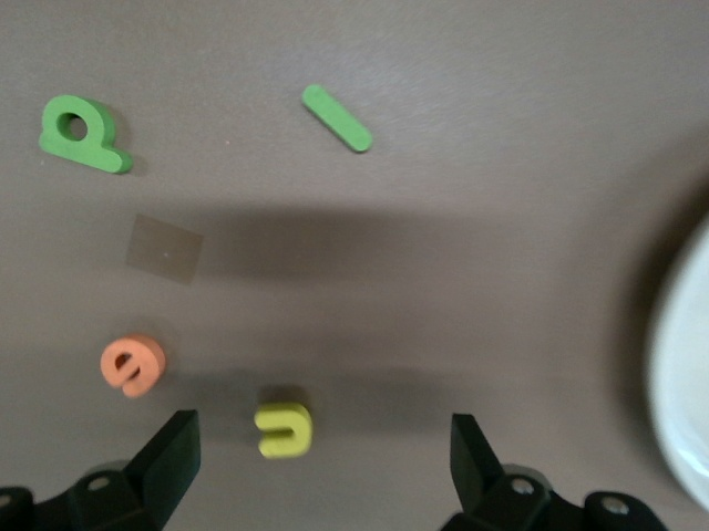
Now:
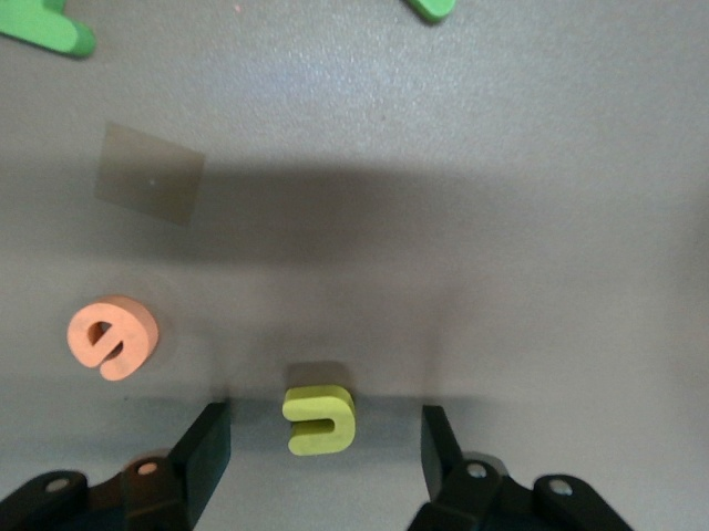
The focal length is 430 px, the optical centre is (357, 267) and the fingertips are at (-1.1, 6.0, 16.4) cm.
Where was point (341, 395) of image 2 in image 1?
[300, 410]
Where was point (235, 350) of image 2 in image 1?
[223, 373]
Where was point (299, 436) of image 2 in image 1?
[267, 441]
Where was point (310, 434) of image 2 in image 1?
[276, 440]
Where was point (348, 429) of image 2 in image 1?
[305, 437]
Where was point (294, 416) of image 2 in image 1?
[263, 425]
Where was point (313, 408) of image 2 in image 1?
[278, 420]
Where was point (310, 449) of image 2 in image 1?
[276, 451]
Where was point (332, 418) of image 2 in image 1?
[293, 428]
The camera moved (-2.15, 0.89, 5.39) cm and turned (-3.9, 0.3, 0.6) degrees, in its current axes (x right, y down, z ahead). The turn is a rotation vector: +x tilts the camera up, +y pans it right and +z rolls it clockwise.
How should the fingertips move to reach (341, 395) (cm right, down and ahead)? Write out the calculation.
Match in image 1: (300, 410)
Lens distortion: small
With the camera's turn undone = (300, 410) rotated by (3.9, -0.3, -0.6) degrees = (300, 379)
Shift in x = 300 - 341 = -41 px
Pixels from centre = 300 - 357 = -57 px
Depth = (focal length * move right - pixels from centre * move ahead) / shift = (430 * (-2.15) - (-57) * 5.39) / (-41) = (-924.5 - (-307.23)) / (-41) = -617.27 / (-41) = 15.1 cm
Right of the camera = (x - centre x) * depth / focal length = (341 - 357) * 15.1 / 430 = -0.6 cm
Down from the camera = (y - centre y) * depth / focal length = (395 - 267) * 15.1 / 430 = 4.5 cm
Offset = (right, down, depth) - fingertips = (-0.6, 4.5, 15.1) - (-1.1, 6.0, 16.4) = (0.5, -1.5, -1.3) cm
Would closing now pinch that exact spot? maybe
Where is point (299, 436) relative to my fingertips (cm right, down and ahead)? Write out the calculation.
Match in image 1: (267, 441)
Lens distortion: small
With the camera's turn undone = (267, 441) rotated by (3.9, -0.3, -0.6) degrees = (269, 409)
Shift in x = 269 - 299 = -30 px
Pixels from centre = 269 - 357 = -88 px
Depth = (focal length * move right - pixels from centre * move ahead) / shift = (430 * (-2.15) - (-88) * 5.39) / (-30) = (-924.5 - (-474.32)) / (-30) = -450.18 / (-30) = 15.0 cm
Right of the camera = (x - centre x) * depth / focal length = (299 - 357) * 15.0 / 430 = -2.0 cm
Down from the camera = (y - centre y) * depth / focal length = (436 - 267) * 15.0 / 430 = 5.9 cm
Offset = (right, down, depth) - fingertips = (-2.0, 5.9, 15.0) - (-1.1, 6.0, 16.4) = (-0.9, -0.1, -1.4) cm
Would closing now pinch that exact spot? yes
